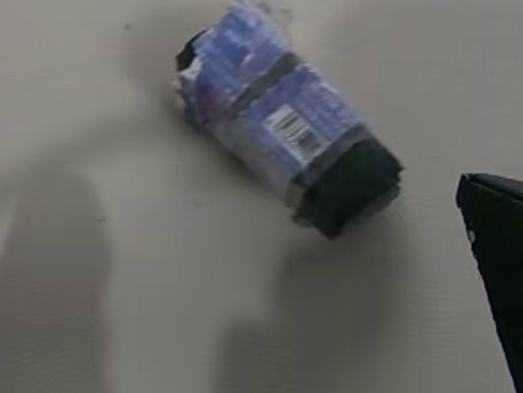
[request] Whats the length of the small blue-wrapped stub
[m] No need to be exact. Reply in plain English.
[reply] around 0.04 m
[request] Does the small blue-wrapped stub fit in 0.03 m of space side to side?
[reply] Yes
